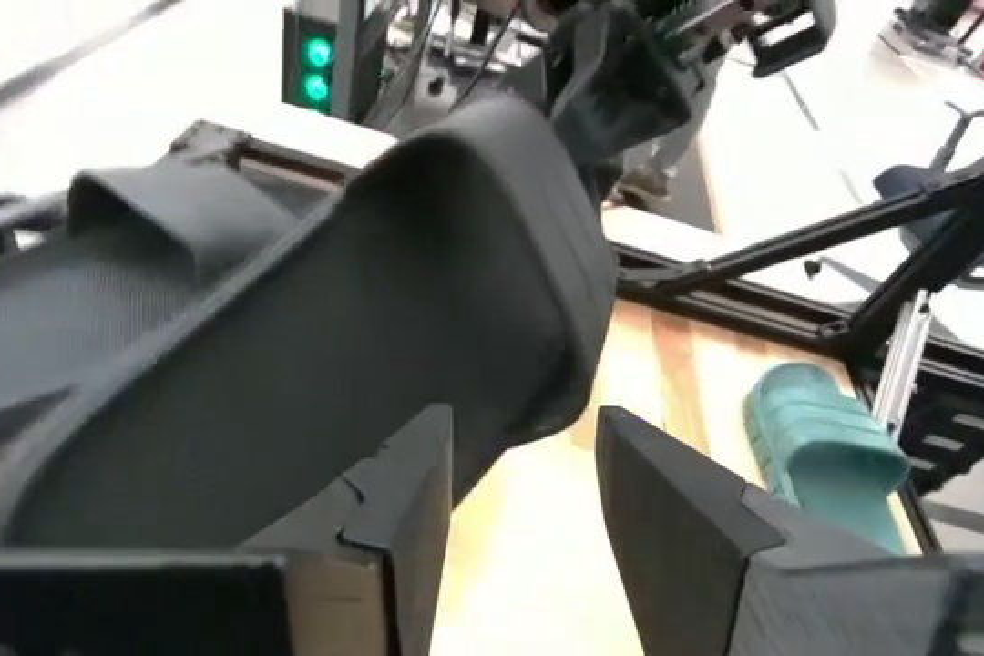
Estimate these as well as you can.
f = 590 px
Between the black slide at (0, 336) and the strap at (208, 208), which has the smaller pixel column number, counting from the image's left edge: the strap at (208, 208) or the black slide at (0, 336)?
1: the black slide
2: the strap
1
If you nudge a selection box from the black slide at (0, 336) to the strap at (208, 208) on this image using arrow keys, do you press right or left?
1: left
2: right
2
